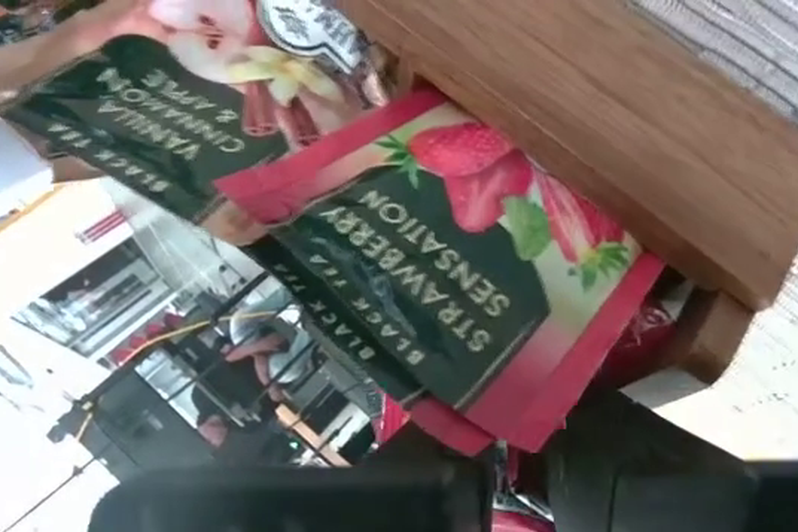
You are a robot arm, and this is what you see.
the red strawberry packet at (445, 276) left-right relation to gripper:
left
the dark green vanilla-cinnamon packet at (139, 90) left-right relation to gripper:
left
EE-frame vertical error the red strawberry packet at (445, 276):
up by 2.9cm
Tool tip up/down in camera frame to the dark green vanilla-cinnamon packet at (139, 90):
up
